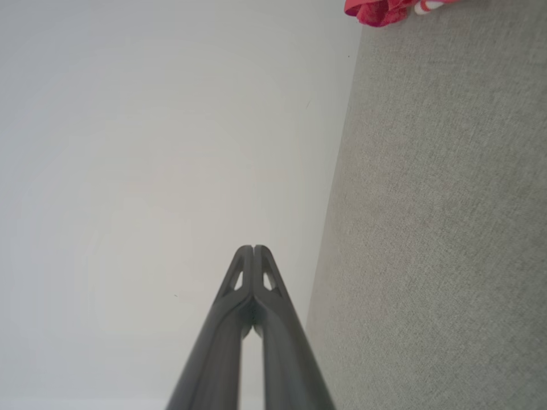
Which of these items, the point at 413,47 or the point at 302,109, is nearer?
the point at 413,47

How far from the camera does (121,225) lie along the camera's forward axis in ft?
1.839

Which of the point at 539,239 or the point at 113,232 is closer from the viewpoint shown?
the point at 539,239

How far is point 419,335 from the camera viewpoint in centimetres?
20.3

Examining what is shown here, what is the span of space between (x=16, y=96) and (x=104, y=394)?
796 millimetres

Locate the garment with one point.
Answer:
[382,8]

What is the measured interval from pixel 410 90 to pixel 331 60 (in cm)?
33.1

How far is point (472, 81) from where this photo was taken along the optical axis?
15.9 cm

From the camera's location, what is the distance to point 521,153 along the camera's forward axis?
13.4 centimetres

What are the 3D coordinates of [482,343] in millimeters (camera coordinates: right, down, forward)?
(111, 73, 155)

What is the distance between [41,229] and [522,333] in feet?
2.355

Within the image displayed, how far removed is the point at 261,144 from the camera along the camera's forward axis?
0.539m

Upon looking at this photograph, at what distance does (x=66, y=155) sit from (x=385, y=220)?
54.6cm

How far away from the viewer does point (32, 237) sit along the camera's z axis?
54.1 cm

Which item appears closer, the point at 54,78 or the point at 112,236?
the point at 54,78

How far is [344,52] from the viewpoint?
497 mm

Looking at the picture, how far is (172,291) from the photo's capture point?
2.087 feet

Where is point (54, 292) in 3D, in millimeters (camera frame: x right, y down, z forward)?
(-507, 203, 602)
